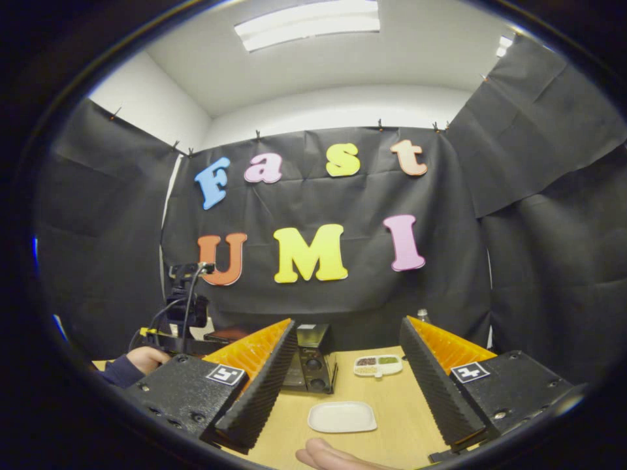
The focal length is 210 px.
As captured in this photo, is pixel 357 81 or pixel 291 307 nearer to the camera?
pixel 291 307

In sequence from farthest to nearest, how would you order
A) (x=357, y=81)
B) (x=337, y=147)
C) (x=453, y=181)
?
(x=357, y=81)
(x=337, y=147)
(x=453, y=181)

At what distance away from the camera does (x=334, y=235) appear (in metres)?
1.028

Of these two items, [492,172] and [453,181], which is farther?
[453,181]

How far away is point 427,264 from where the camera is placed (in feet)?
3.059

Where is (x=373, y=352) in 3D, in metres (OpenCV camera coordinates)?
(0.224, 0.547, 0.708)

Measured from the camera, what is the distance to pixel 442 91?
137.6cm

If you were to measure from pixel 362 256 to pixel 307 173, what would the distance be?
0.599 meters

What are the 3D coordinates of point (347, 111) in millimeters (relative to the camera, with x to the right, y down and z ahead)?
(227, -1115, 1383)

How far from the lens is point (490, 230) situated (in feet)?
2.535

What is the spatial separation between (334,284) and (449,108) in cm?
200.7

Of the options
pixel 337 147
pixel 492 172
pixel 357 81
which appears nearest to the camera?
pixel 492 172

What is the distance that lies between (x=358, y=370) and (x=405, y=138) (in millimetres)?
1421

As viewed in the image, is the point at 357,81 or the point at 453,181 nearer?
the point at 453,181

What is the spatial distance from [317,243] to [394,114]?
4.197 ft

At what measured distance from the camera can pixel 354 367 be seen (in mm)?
579

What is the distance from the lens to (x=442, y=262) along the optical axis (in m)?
0.912

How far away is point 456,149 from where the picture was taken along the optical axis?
3.143ft

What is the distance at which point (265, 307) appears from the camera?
961mm

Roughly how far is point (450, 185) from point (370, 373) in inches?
43.69

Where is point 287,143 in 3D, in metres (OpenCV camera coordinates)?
(-0.187, -0.656, 1.216)

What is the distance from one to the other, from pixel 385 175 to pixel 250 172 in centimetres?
78.0

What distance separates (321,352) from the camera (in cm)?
46.6
